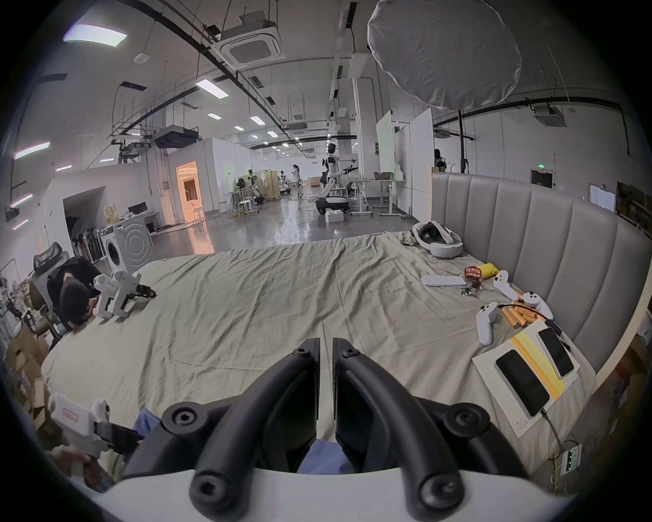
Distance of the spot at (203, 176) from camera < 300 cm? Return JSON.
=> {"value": false}
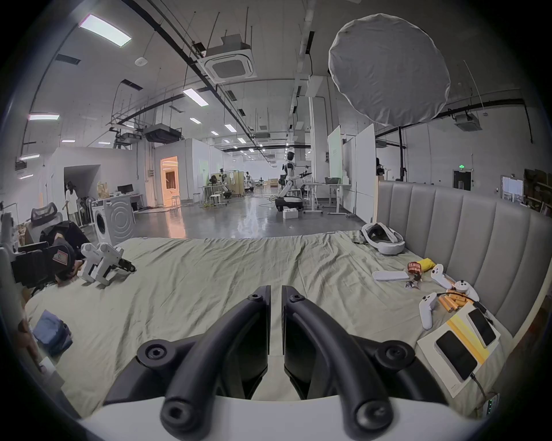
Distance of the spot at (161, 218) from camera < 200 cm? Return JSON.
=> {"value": false}
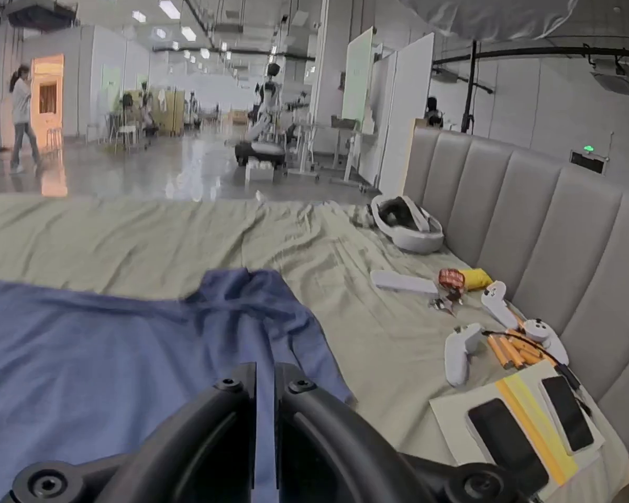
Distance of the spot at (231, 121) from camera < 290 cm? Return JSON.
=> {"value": false}
